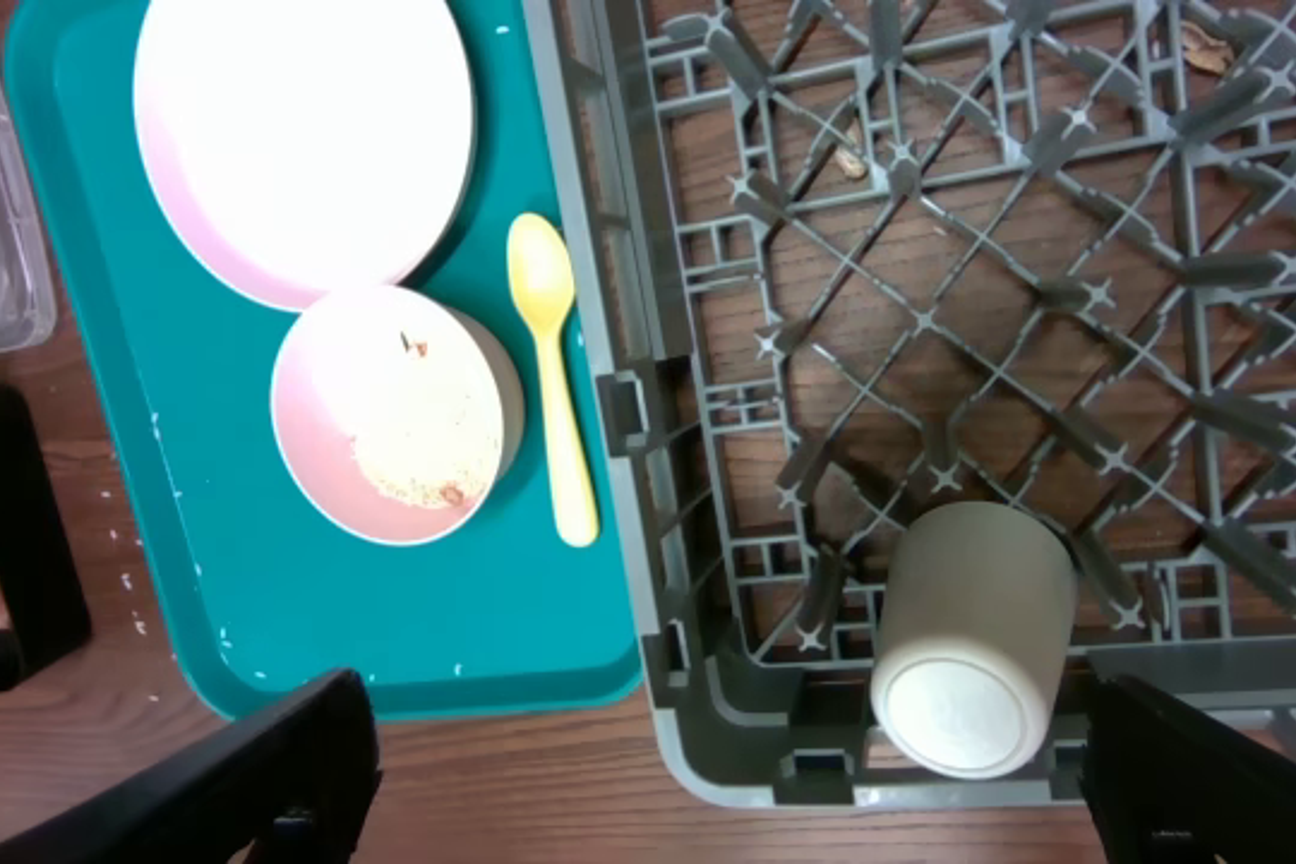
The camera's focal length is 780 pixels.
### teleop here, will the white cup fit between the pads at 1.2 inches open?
No

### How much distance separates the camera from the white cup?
About 10.8 inches

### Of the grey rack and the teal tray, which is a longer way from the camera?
The teal tray

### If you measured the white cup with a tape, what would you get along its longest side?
About 4.1 inches

